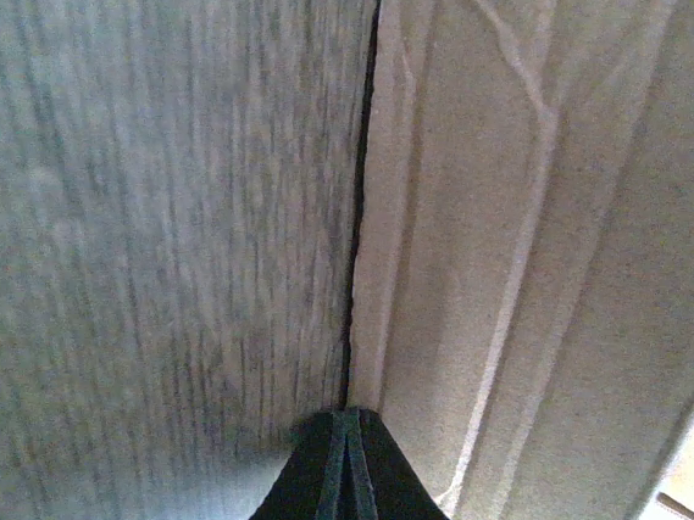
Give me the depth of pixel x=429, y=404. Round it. roughly 9 cm
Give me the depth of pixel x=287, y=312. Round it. roughly 8 cm
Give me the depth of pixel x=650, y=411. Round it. roughly 8 cm
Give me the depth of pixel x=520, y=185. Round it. roughly 7 cm
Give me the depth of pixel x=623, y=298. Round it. roughly 7 cm
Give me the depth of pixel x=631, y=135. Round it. roughly 7 cm
